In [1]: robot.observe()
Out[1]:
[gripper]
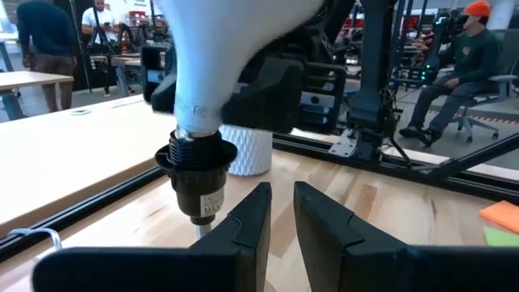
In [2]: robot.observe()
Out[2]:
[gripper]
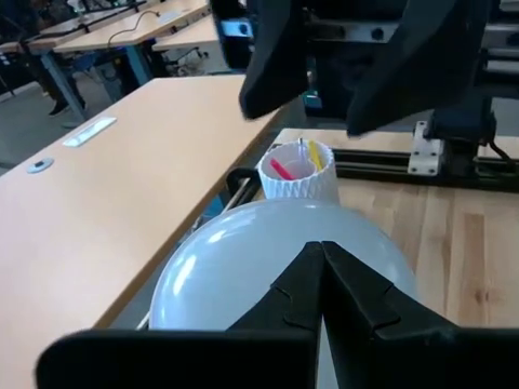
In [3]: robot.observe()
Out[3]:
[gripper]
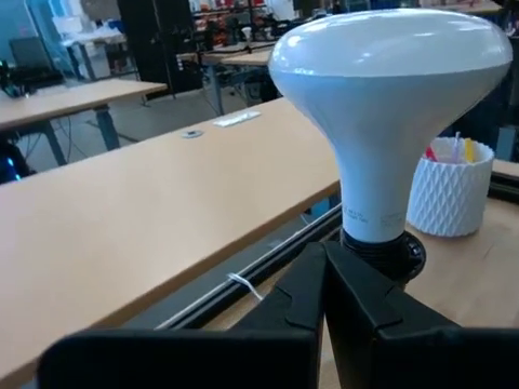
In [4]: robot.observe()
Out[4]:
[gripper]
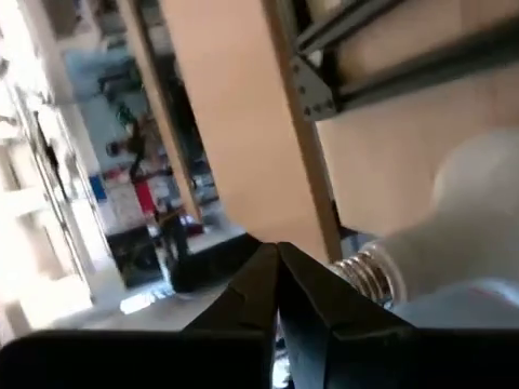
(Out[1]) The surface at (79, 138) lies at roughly 81 centimeters from the camera.
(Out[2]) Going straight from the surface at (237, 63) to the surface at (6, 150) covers 353 centimeters.
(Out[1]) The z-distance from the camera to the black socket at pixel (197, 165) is 18 centimeters.
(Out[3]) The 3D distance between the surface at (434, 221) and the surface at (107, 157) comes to 97 centimeters.
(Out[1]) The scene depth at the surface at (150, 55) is 24 centimeters.
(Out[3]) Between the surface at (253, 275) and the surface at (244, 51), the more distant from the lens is the surface at (244, 51).
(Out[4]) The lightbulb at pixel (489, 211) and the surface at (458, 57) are 8 centimeters apart.
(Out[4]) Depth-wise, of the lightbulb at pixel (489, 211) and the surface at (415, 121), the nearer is the lightbulb at pixel (489, 211).
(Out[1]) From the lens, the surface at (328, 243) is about 7 centimeters away.
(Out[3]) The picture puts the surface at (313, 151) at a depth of 95 centimeters.
